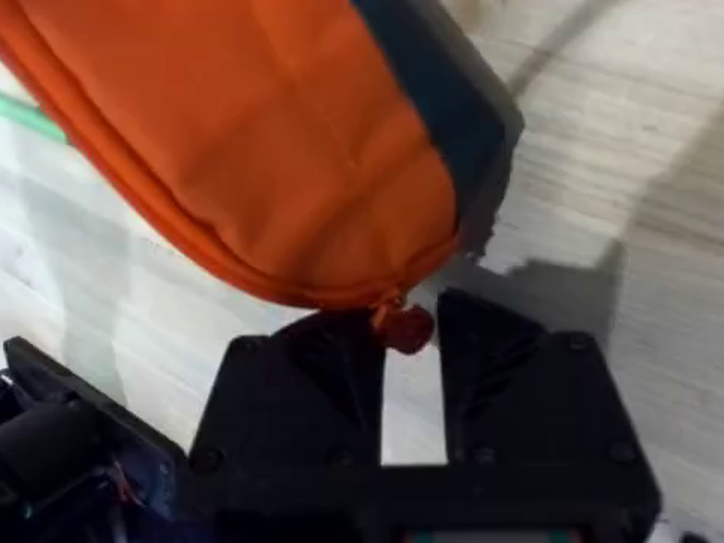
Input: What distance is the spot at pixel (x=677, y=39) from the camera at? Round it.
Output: 0.14 meters
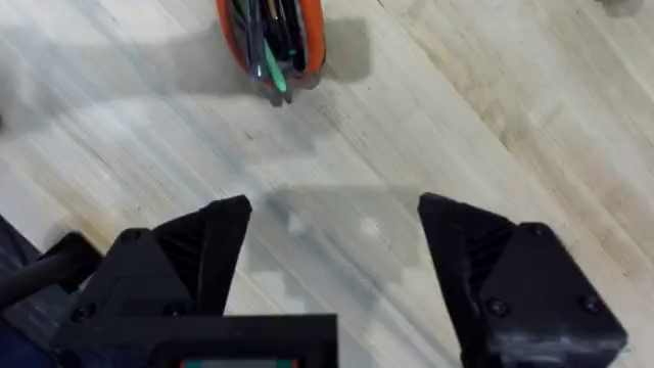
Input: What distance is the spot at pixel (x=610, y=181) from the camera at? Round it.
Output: 0.46 meters
